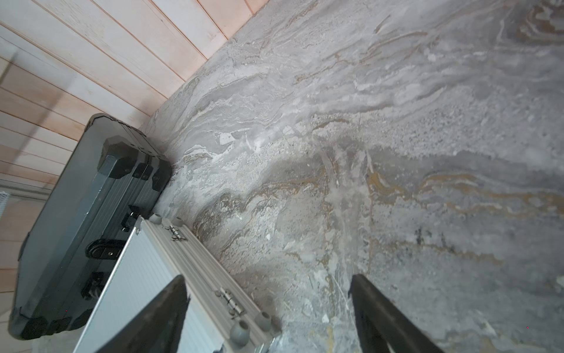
**How far away along the pointing direction is the ribbed silver case at (137, 275) from the gripper fingertips in millimeters? A rough figure will do.**
~89 mm

**My fingers vs the ribbed silver case at (137, 275): how far apart, left to right in millimeters? A rough figure will do.**
Left: 153 mm

**Please say if the dark grey case at (70, 220) is on the left or right of the tool.**
Left

**How far does the hand have to reach forward to get level with the dark grey case at (70, 220) in millimeters? A rough figure will do.**
~168 mm

